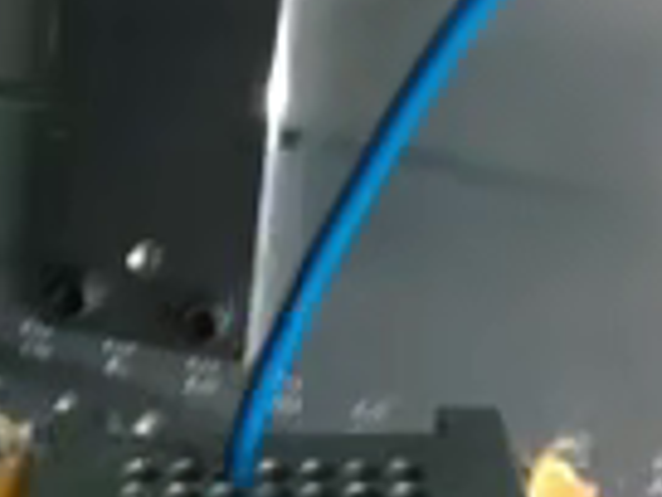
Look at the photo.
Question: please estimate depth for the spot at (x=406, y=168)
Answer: 29.5 cm.

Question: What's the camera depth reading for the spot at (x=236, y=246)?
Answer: 30.3 cm.

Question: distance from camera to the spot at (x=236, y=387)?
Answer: 31.4 cm.

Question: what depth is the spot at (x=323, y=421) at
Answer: 31.1 cm.

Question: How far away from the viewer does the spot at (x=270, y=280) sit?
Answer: 30.5 cm.

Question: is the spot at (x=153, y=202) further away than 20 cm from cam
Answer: Yes.

